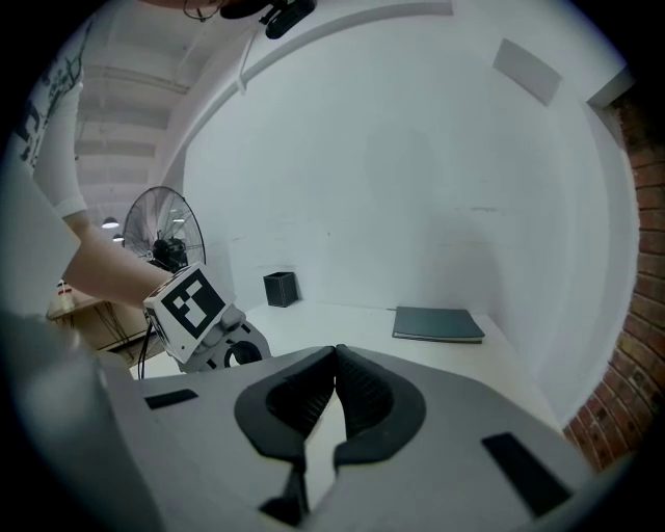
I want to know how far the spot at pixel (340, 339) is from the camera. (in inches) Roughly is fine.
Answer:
15
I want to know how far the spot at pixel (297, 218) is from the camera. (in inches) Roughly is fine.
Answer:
24
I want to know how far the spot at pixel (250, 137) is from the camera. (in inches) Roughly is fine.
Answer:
26
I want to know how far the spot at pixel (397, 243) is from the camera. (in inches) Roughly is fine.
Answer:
19
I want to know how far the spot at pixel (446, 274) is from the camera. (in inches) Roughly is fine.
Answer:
17
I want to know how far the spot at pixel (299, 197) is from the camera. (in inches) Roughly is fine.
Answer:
23
